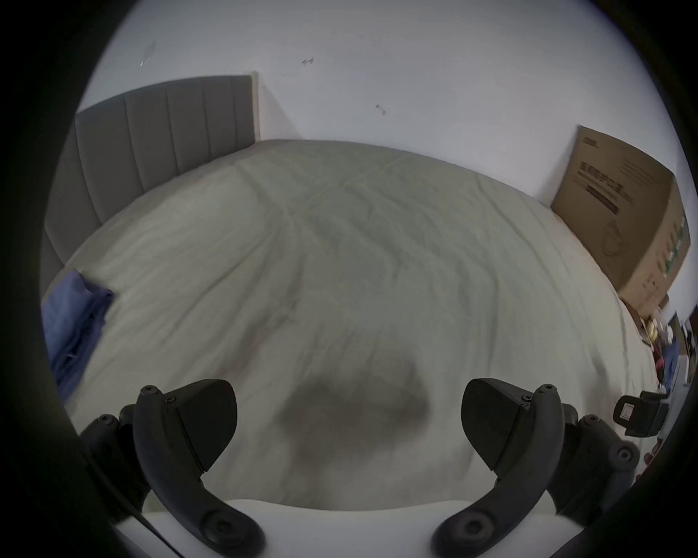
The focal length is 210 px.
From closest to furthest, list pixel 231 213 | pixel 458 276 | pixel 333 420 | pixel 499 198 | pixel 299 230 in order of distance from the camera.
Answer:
pixel 333 420, pixel 458 276, pixel 299 230, pixel 231 213, pixel 499 198

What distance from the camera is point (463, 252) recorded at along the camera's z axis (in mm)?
239

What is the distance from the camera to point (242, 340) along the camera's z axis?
0.136 m

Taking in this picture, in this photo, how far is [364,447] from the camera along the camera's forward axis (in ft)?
0.311

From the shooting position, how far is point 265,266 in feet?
0.630

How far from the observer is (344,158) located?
0.516 meters

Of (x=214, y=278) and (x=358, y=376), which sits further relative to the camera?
(x=214, y=278)

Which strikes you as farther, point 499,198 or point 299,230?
point 499,198

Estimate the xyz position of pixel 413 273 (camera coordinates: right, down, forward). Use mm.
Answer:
(64, -6, 202)

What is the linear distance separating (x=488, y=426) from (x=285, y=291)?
0.169 meters

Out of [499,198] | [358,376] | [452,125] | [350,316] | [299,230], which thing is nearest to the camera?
[358,376]

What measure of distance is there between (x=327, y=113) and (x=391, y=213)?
0.769 m

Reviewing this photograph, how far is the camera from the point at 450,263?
0.219m

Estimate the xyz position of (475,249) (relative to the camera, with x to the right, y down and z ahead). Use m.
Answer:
(0.173, -0.042, 0.248)

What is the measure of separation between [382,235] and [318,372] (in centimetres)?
17.6

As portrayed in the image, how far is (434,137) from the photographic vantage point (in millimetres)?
677

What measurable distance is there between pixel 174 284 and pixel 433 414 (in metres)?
0.258

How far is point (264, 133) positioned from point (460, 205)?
983 millimetres

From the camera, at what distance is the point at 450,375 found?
129mm

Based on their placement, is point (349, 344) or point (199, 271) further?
point (199, 271)

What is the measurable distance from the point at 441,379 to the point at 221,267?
0.733 ft

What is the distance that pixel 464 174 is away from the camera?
58.0 cm

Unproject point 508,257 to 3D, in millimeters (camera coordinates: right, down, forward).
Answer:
(238, -34, 248)
